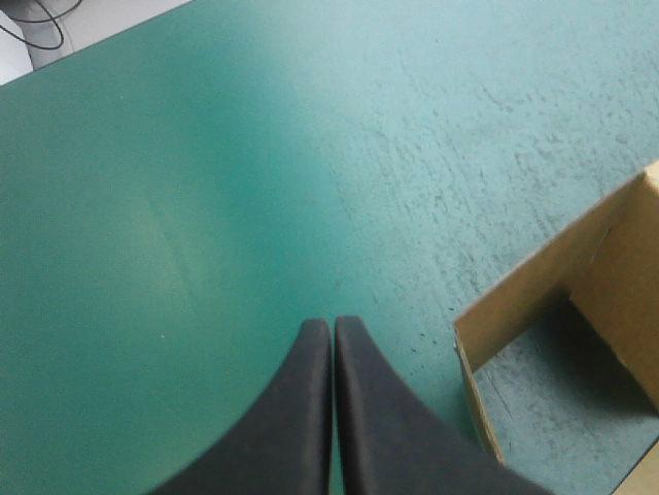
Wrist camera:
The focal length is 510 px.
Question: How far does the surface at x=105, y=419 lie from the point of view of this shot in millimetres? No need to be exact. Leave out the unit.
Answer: 414

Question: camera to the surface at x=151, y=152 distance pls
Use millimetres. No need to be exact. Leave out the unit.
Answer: 496

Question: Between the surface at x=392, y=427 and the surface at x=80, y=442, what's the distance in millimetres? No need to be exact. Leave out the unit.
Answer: 422

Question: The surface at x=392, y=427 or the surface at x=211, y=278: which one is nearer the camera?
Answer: surface at x=392, y=427

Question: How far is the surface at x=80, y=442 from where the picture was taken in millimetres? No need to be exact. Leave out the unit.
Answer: 411

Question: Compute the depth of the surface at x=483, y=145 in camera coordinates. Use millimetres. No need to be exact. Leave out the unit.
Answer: 428

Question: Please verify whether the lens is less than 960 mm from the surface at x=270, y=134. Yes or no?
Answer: yes

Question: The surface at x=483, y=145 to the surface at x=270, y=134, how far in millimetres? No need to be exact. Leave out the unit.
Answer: 191

